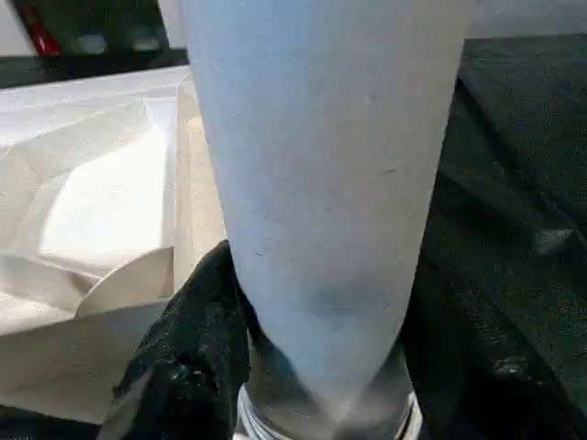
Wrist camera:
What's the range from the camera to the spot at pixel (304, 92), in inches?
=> 1.9in
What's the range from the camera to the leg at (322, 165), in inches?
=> 2.1in
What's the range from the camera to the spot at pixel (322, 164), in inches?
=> 2.1in
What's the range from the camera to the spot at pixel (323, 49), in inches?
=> 1.8in
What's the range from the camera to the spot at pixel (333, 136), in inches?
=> 2.0in
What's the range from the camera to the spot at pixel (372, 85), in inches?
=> 1.9in
